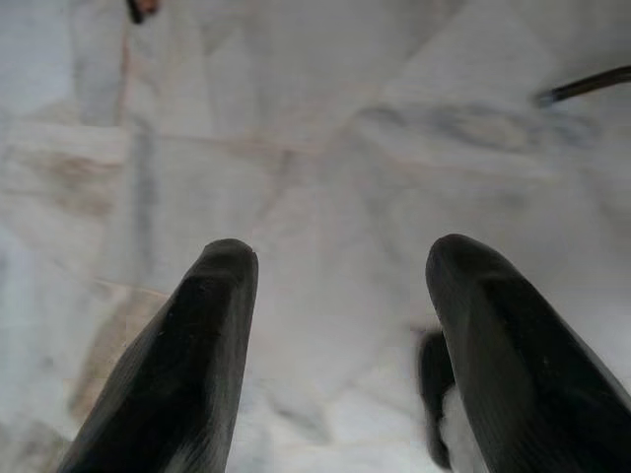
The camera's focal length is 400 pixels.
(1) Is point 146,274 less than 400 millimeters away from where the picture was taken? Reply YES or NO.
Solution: NO
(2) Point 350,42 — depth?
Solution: I'd say 811 millimeters.
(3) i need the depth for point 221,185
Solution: Looks like 784 millimeters.
